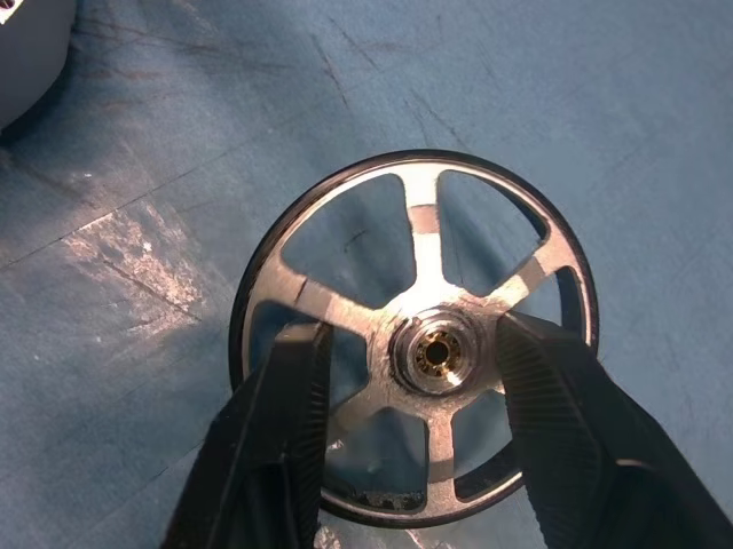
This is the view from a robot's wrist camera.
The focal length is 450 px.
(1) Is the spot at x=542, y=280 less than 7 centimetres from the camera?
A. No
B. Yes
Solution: A. No
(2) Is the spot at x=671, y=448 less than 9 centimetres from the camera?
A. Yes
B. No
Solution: A. Yes
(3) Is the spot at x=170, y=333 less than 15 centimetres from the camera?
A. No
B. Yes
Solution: B. Yes
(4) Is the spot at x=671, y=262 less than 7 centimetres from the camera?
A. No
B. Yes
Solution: A. No
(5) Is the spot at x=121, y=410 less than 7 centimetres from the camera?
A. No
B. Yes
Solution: A. No
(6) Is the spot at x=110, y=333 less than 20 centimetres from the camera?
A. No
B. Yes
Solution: B. Yes
